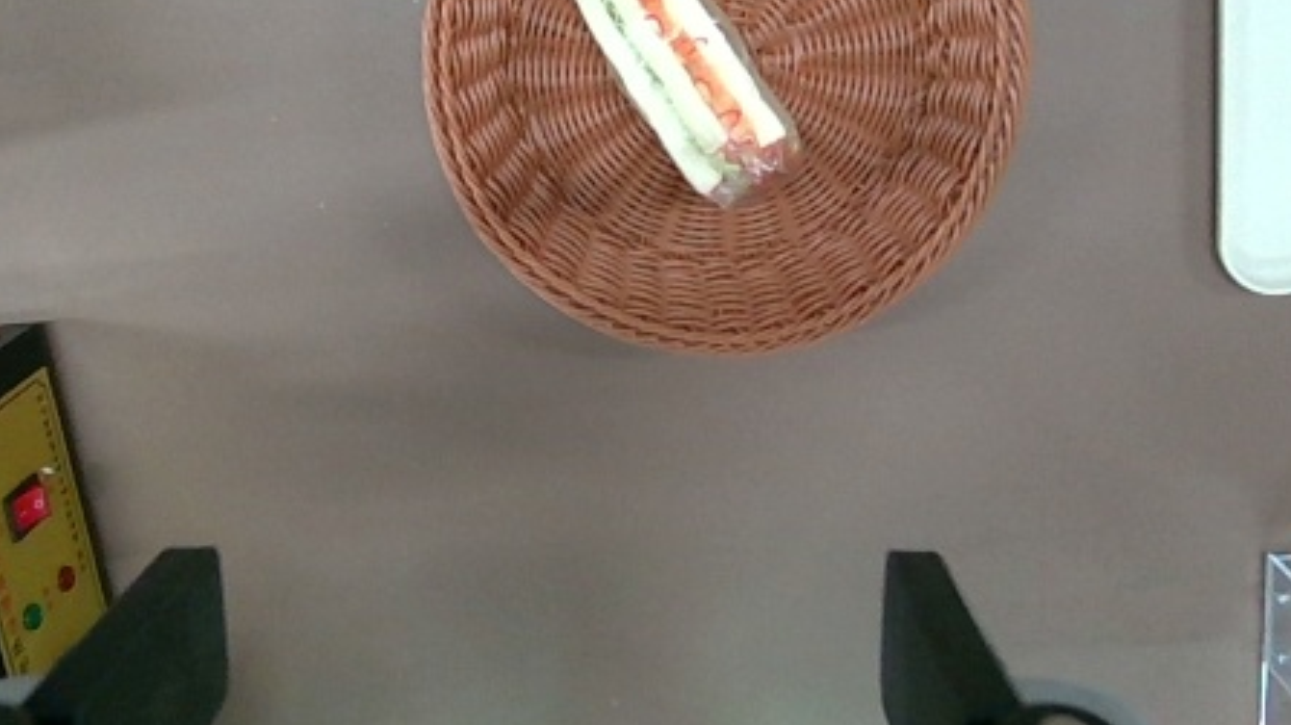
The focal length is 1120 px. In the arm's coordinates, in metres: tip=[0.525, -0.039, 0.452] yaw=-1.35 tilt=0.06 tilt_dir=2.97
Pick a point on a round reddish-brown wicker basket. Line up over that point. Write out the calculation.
Round reddish-brown wicker basket: at (902, 197)
Where the gripper would land: (636, 126)
Error right in the picture ≈ 0.138 m
Error up in the picture ≈ -0.037 m
Picture right, in the arm's axes = (cos(yaw), sin(yaw)) = (cos(-1.35), sin(-1.35)) = (0.219, -0.976)
Picture up, in the arm's axes = (-sin(yaw), cos(yaw)) = (0.976, 0.219)
Move = error right × picture right + error up × picture up = 0.138 × (0.219, -0.976) + (-0.037) × (0.976, 0.219) = (-0.006, -0.143) m
Target = tip + move = (0.525, -0.039) + (-0.006, -0.143) = (0.519, -0.182) m
Distance to move = √((-0.006)² + (-0.143)²) = 0.143 m
Lined up before moving (within 0.02 m)? 0.143 ≥ 0.02, so no
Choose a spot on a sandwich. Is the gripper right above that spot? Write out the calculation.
Sandwich: at (683, 64)
Where the gripper would land: (636, 126)
Error right in the picture ≈ 0.023 m
Error up in the picture ≈ 0.040 m
Picture right, in the arm's axes = (cos(yaw), sin(yaw)) = (cos(-1.35), sin(-1.35)) = (0.219, -0.976)
Picture up, in the arm's axes = (-sin(yaw), cos(yaw)) = (0.976, 0.219)
Move = error right × picture right + error up × picture up = 0.023 × (0.219, -0.976) + 0.040 × (0.976, 0.219) = (0.044, -0.014) m
Target = tip + move = (0.525, -0.039) + (0.044, -0.014) = (0.569, -0.053) m
Distance to move = √(0.044² + (-0.014)²) = 0.046 m
Lined up (within 0.02 m)? 0.046 ≥ 0.02, so no
